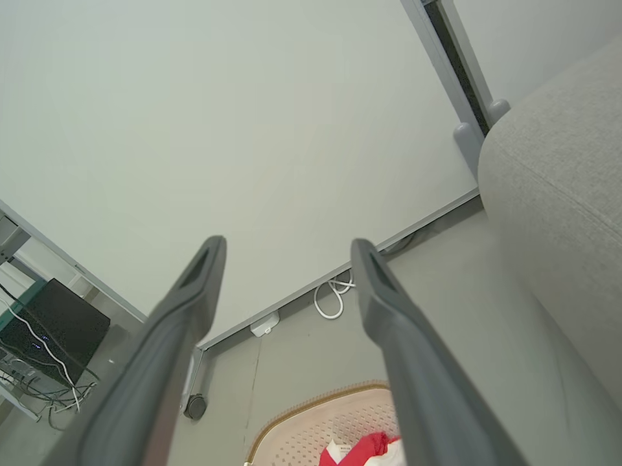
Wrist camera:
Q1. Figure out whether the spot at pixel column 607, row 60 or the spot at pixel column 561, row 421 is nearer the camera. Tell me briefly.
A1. Closer: the spot at pixel column 607, row 60

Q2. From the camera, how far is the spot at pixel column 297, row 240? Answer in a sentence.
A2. It's roughly 82.2cm from the lens.

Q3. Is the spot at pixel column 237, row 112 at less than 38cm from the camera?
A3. no

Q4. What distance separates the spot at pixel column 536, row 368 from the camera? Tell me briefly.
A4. Close to 51.3cm.

